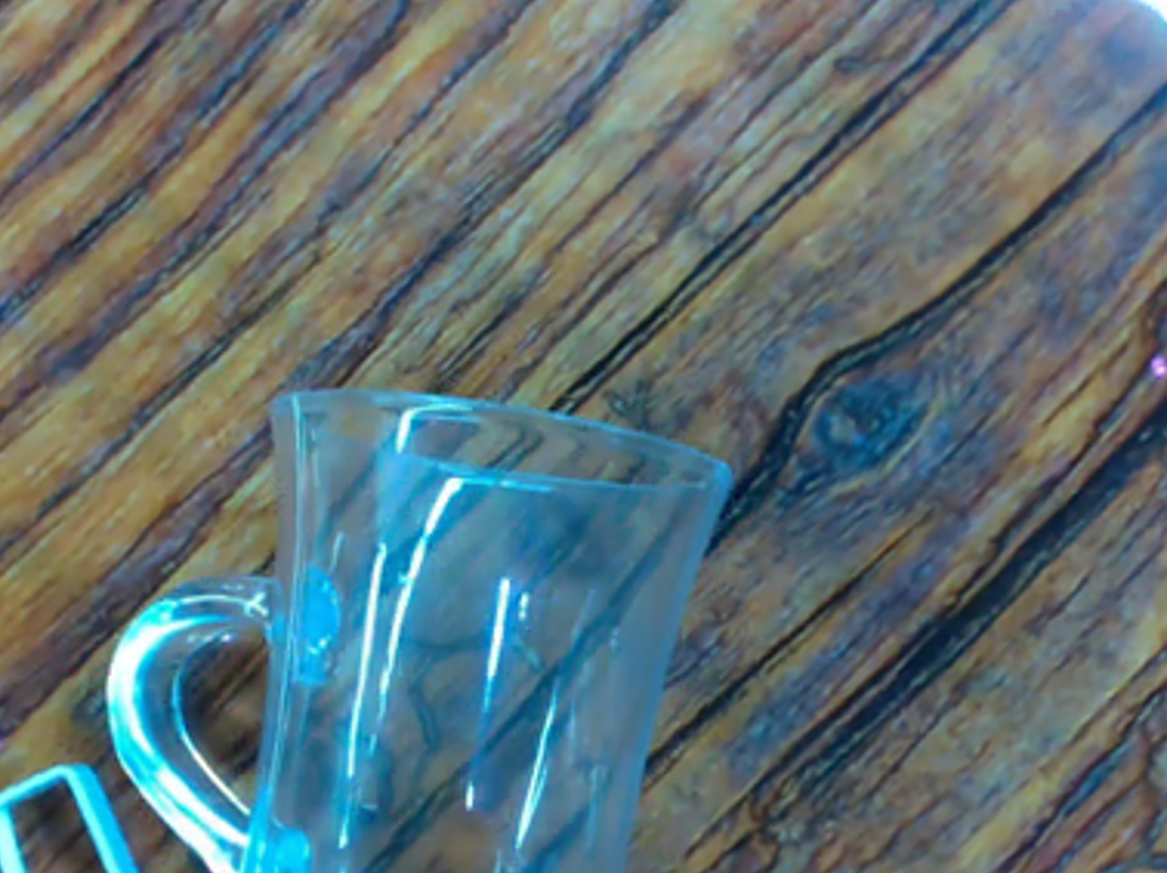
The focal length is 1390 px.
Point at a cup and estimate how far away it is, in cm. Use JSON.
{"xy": [433, 559], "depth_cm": 28.2}
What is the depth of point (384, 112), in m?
0.332
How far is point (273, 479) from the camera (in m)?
0.323
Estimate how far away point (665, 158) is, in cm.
32.8
